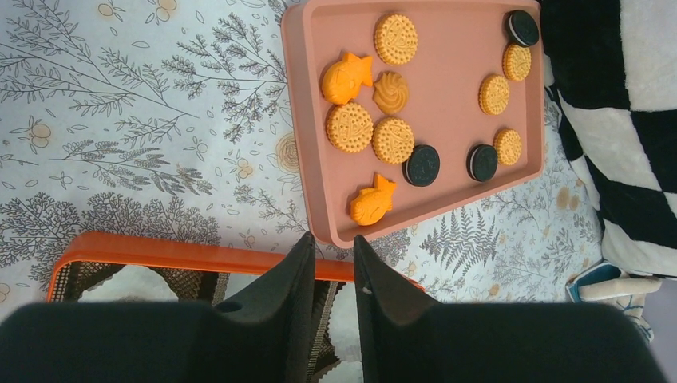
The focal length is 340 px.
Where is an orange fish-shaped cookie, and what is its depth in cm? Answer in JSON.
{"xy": [349, 73], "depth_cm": 31.2}
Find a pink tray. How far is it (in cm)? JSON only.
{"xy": [327, 25], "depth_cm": 31.2}
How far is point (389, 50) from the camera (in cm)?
33.4
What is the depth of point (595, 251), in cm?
67.3
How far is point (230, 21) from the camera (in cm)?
28.6
